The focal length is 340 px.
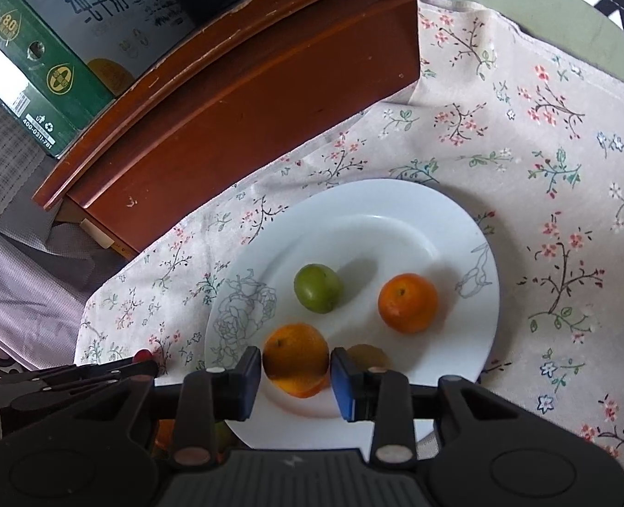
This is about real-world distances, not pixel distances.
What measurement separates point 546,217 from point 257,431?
0.224 meters

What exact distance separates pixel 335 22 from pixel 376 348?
0.260m

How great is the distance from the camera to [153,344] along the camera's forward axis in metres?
0.303

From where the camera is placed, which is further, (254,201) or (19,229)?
(19,229)

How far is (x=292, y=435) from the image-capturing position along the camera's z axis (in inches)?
6.79

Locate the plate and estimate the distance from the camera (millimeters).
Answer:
(389, 205), 239 millimeters

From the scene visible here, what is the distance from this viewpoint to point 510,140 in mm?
222

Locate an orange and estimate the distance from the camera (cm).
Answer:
[296,354], 13.3 cm

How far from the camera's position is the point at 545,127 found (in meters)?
0.190

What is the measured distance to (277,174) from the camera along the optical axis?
34.1 centimetres

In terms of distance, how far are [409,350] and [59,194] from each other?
0.377m

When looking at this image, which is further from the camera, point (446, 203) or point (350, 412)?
point (446, 203)

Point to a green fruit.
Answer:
(318, 288)

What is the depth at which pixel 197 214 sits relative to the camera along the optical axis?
370 millimetres

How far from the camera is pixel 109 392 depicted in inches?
2.90

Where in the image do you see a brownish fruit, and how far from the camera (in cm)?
(366, 357), 16.3 cm

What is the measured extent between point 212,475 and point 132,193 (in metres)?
0.361

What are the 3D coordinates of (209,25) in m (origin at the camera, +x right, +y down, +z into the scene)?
(-0.078, -0.184, 0.221)

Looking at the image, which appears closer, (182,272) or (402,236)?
(402,236)

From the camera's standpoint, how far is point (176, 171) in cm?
33.4

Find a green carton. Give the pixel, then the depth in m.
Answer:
(44, 57), 0.198 m

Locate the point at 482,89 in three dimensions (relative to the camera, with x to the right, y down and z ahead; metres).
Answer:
(0.148, -0.142, 0.245)
